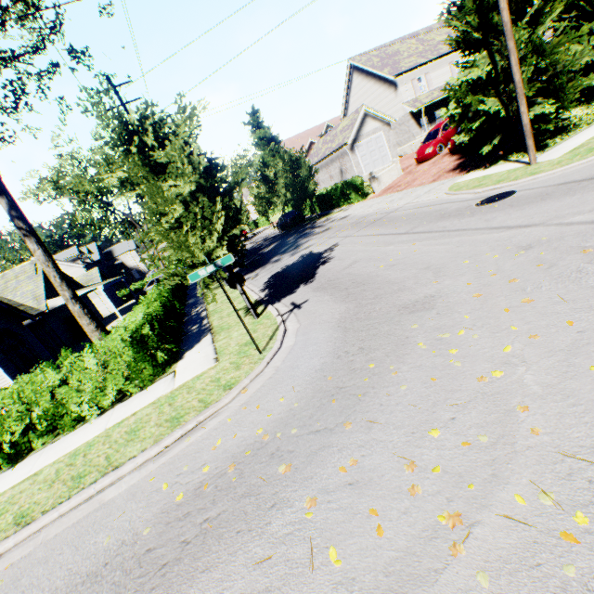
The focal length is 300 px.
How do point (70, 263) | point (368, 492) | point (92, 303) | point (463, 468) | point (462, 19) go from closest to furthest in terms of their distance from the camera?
1. point (463, 468)
2. point (368, 492)
3. point (462, 19)
4. point (92, 303)
5. point (70, 263)

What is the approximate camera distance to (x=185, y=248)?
7.23 meters

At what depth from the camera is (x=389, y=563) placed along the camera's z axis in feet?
7.79

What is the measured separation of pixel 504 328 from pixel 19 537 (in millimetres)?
8082

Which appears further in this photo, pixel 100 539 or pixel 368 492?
pixel 100 539

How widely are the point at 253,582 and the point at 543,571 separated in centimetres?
229

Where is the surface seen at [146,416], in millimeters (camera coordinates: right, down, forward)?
(-3307, 2615, 6512)

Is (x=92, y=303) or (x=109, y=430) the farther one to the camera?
(x=92, y=303)

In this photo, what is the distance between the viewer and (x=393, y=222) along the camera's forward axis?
508 inches

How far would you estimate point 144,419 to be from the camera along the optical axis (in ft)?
21.0

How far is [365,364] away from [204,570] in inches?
126

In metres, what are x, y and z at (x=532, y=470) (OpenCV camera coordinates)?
(1.99, 1.46, 2.51)

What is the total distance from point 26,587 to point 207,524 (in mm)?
2726

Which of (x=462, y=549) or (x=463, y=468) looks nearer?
(x=462, y=549)

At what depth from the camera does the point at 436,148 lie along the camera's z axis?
21516mm

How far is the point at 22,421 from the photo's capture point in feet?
23.7

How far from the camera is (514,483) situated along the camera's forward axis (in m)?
2.48

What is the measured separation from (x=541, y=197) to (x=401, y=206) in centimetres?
758

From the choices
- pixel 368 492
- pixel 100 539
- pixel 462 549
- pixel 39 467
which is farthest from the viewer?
pixel 39 467

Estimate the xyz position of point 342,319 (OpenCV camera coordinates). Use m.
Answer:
(1.01, 0.51, 6.65)

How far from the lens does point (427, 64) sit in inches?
1153

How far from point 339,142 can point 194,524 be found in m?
31.9

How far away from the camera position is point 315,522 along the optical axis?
2928 mm
